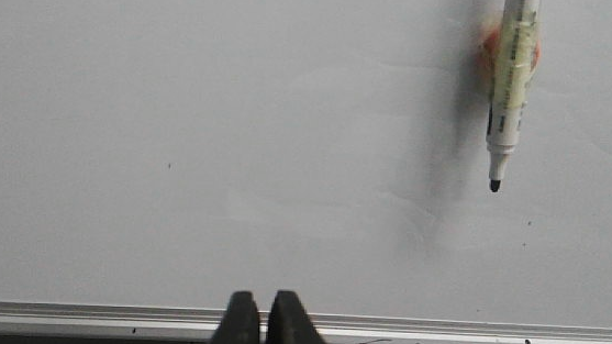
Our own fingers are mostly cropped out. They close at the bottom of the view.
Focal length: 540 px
gripper advance to level with the marker at pixel <515, 59> (inches):
6
the whiteboard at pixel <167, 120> depth estimate (inches):
10
L/R of the whiteboard w.r.t. gripper:
left
